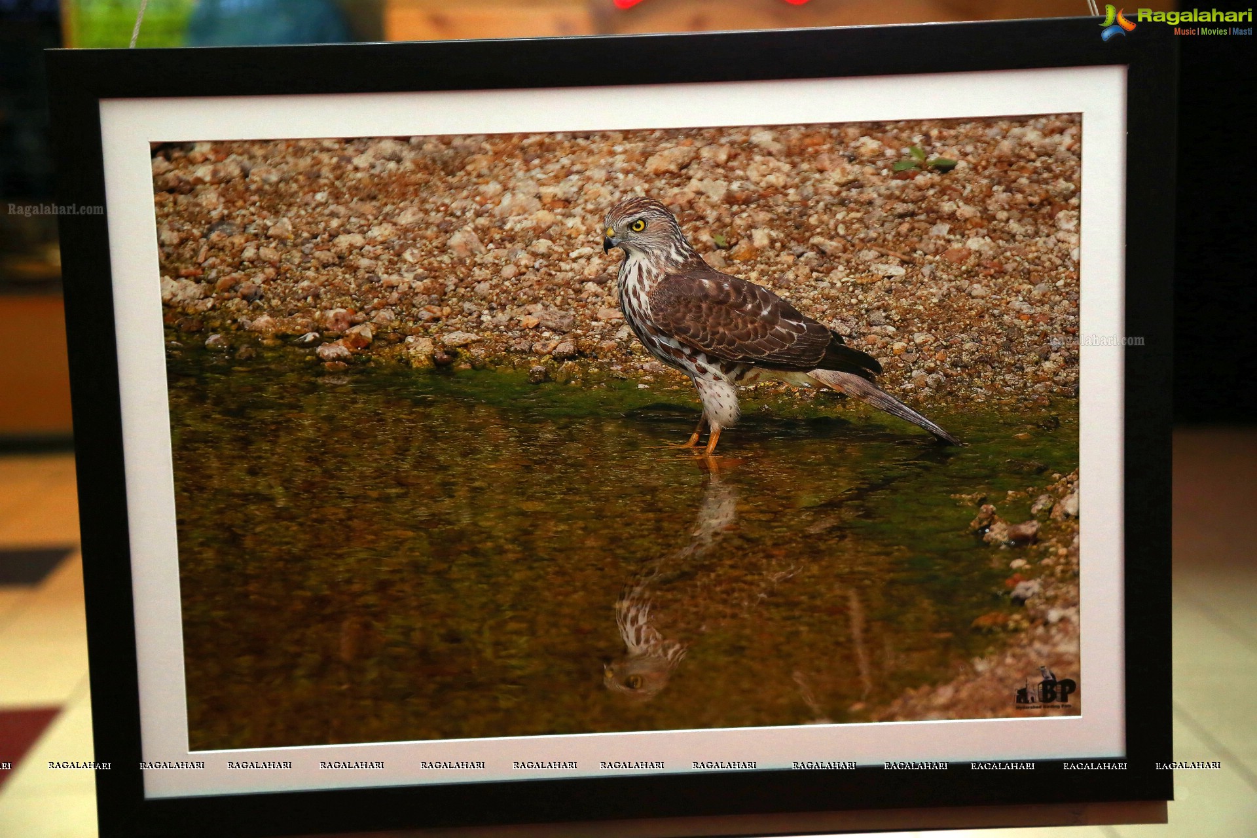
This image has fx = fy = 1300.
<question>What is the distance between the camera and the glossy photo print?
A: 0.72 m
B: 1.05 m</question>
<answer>A</answer>
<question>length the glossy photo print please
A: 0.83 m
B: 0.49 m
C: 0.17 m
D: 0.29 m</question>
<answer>B</answer>
